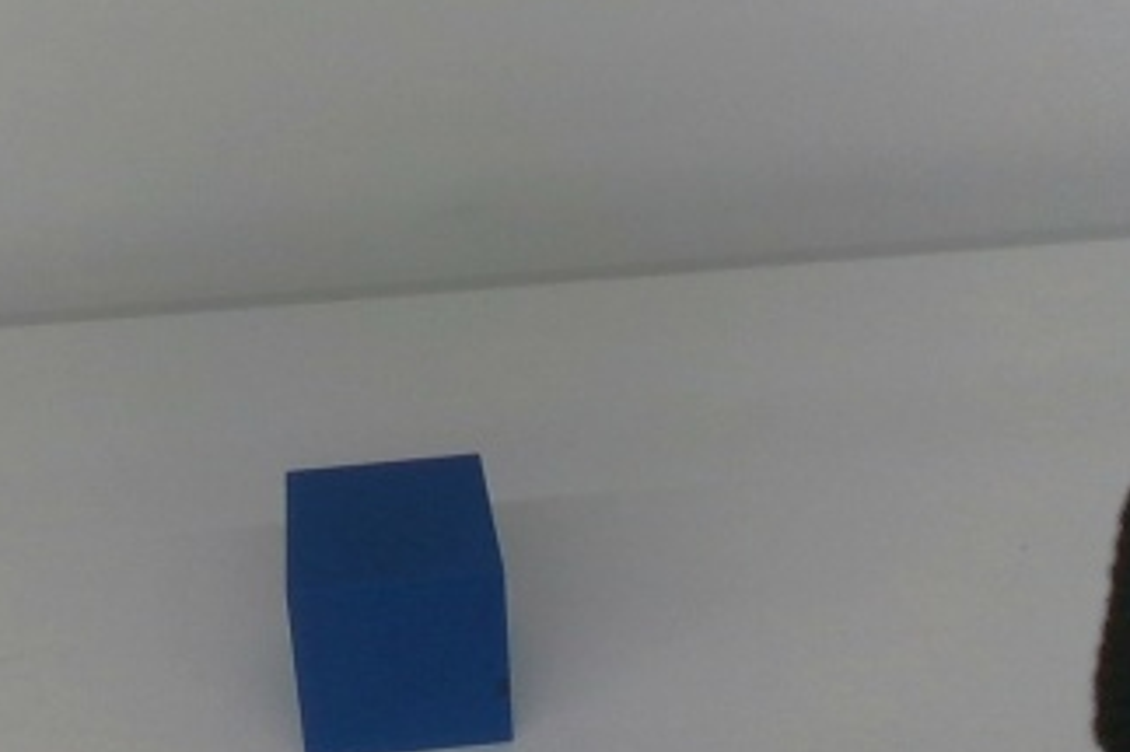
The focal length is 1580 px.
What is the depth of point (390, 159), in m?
0.61
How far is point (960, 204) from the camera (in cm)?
64.2
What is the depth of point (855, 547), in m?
0.44
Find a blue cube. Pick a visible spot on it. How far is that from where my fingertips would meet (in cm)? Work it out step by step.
Where the fingertips would meet: at (468, 661), depth ~ 11.9 cm
Blue cube: at (397, 599), depth ~ 35.3 cm
Ahead = object depth - fingertip depth = 35.3 - 11.9 = 23.4 cm
Right of the fingertips ~ -0.8 cm
Down from the fingertips ~ 4.7 cm
Straight-line distance = sqrt(ahead**2 + right**2 + down**2) = sqrt(23.4**2 + (-0.8)**2 + 4.7**2) = 23.9 cm
